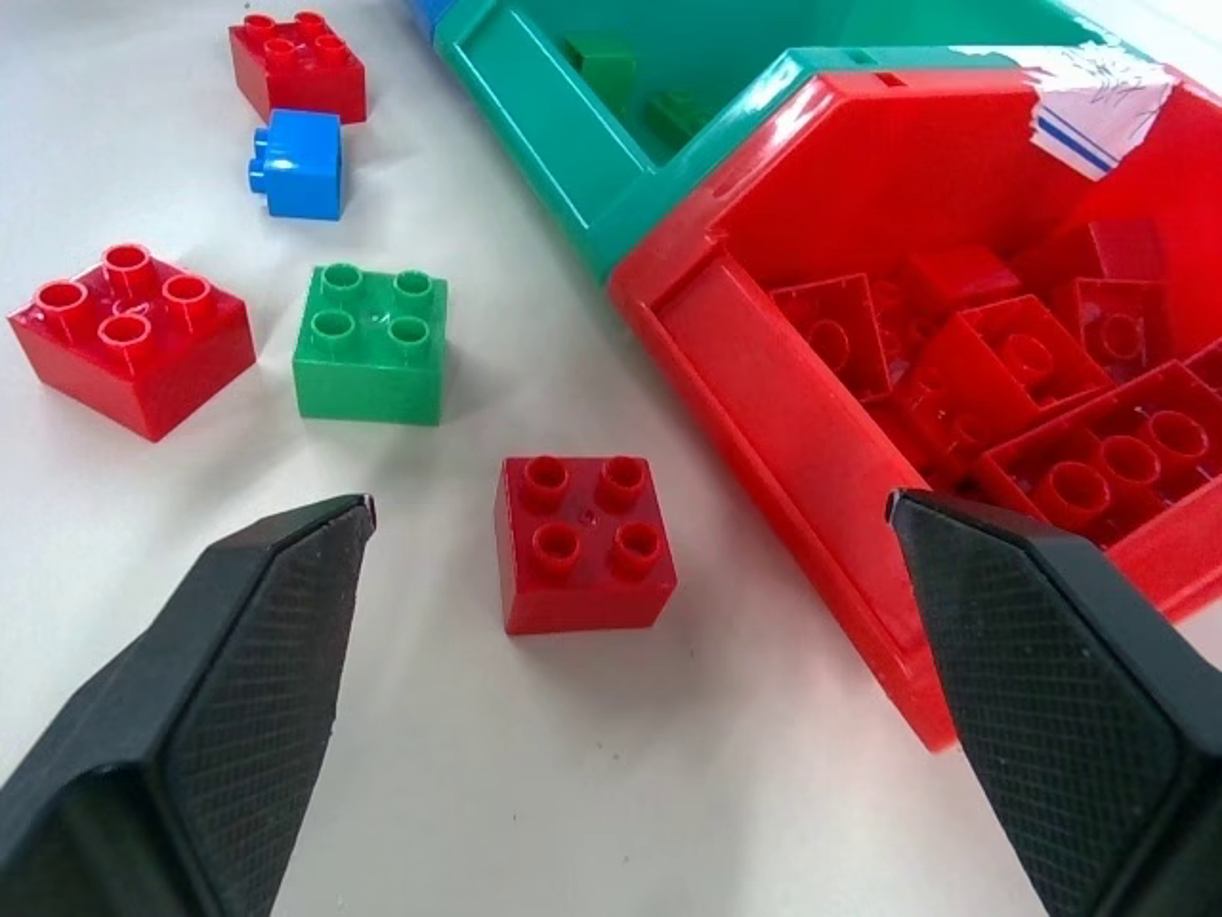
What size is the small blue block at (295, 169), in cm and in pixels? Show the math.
True size ≈ 3.0 cm
Opposite edges: (295, 111), (295, 216)
Apparent size = 216 - 111 = 105 px
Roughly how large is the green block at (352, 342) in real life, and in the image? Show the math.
True size ≈ 3.2 cm
Opposite edges: (297, 338), (446, 349)
Apparent size = sqrt((446 - 297)^2 + (349 - 338)^2) = 149 px
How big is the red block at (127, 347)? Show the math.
True size ≈ 3.5 cm
Opposite edges: (95, 408), (171, 266)
Apparent size = sqrt((171 - 95)^2 + (408 - 266)^2) = 161 px
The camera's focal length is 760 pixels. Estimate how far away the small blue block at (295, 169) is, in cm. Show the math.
Distance = focal length * true size / apparent size = 760 * 3.0 / 105 = 21.7 cm
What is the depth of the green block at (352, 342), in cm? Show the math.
Distance = focal length * true size / apparent size = 760 * 3.2 / 149 = 16.3 cm
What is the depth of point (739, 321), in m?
0.167
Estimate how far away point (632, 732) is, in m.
0.146
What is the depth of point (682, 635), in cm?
16.0
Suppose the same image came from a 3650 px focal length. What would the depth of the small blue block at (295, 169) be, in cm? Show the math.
Distance = focal length * true size / apparent size = 3650 * 3.0 / 105 = 104.3 cm
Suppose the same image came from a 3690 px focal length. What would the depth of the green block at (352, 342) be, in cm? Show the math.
Distance = focal length * true size / apparent size = 3690 * 3.2 / 149 = 79.2 cm
